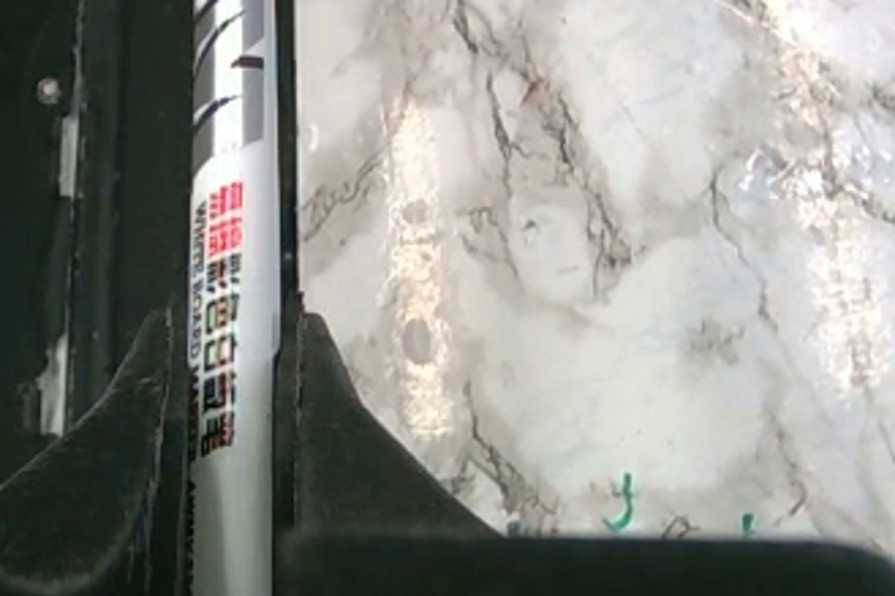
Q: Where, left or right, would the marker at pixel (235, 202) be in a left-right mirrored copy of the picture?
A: right
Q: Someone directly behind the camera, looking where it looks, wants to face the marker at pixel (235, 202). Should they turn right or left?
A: left
